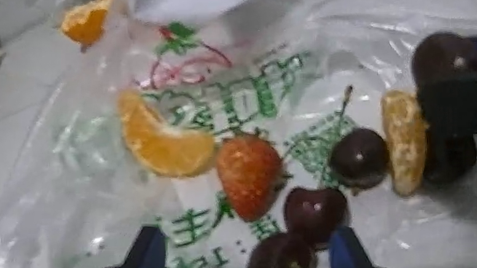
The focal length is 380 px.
[request] Imagine showing someone this image flipped left-to-right; which object would they see farther right, the strawberry at (249,165) or the orange segment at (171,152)?
[reply] the orange segment
[request] If the orange segment tows the strawberry at (249,165) behind it, which way is the pair heading in the image, right or left?
[reply] left
